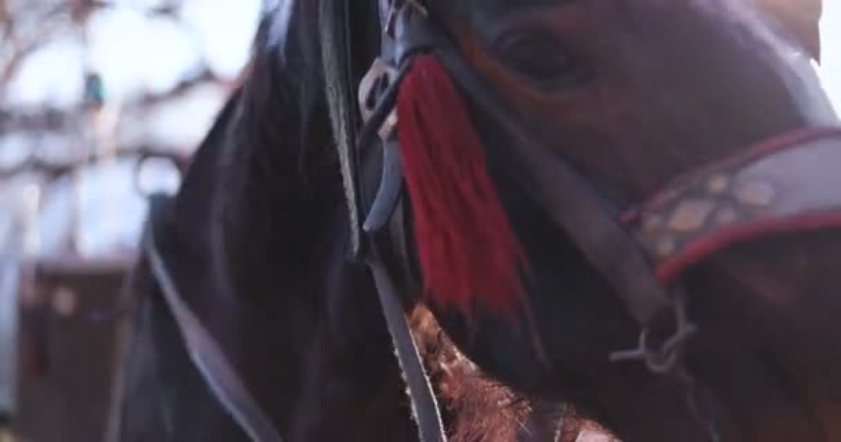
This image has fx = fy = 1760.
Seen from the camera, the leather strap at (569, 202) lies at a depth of 92.7 cm.
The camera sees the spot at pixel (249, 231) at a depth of 122.8 cm.
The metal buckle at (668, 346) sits 88.6 cm from the camera.
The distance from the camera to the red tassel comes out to 97.7 cm.
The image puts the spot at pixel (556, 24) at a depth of 91.7 cm.
